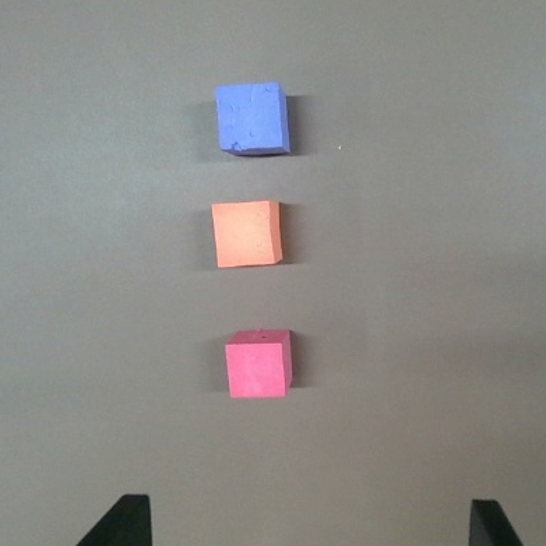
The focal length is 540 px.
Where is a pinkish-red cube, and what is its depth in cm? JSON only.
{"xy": [259, 365], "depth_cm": 56.8}
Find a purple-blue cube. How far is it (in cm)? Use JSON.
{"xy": [253, 119], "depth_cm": 51.6}
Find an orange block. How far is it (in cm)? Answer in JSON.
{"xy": [246, 235], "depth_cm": 53.8}
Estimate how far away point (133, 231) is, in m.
0.60
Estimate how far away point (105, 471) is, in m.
0.66
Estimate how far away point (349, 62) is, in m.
0.56
